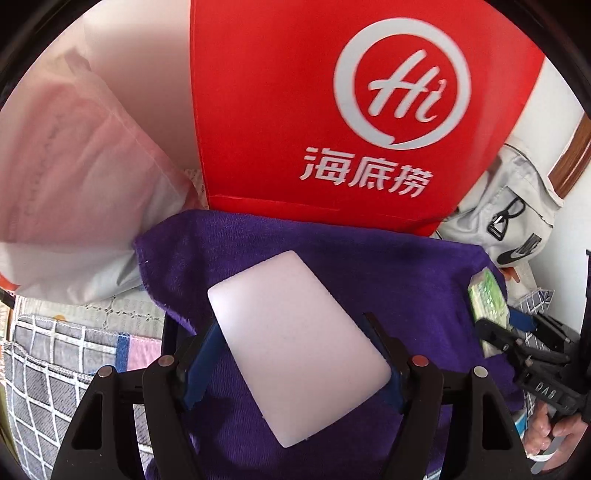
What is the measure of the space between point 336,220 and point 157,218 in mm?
138

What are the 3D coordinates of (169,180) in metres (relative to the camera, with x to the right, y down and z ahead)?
(-0.090, -0.057, 0.143)

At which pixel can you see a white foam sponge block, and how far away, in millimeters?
[296, 343], 84 millimeters

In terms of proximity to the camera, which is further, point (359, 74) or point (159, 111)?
point (159, 111)

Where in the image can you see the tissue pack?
(488,303)

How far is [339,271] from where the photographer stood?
190 mm

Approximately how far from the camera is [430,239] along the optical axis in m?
0.197

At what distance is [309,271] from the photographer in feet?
0.344

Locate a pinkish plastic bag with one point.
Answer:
(67, 185)

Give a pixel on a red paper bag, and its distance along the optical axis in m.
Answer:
[296, 111], 0.101 m

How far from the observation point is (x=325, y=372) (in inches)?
3.03

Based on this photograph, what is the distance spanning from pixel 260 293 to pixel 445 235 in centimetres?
26.3

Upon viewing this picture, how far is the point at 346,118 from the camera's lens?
0.104 metres

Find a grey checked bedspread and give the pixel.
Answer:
[48, 369]

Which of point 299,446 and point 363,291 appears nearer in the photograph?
point 299,446

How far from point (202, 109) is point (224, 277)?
0.388 feet

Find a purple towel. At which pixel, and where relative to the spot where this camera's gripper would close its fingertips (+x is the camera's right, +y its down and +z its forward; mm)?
(332,259), offset (35, -33, 59)

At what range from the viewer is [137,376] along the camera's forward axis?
6.3 centimetres

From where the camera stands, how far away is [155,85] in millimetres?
135

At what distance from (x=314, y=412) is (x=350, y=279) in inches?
5.33

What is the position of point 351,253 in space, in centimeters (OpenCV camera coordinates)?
(5.1, -0.3, 18.9)

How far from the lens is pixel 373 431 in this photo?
0.423ft

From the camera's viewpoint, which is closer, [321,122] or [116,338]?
[321,122]
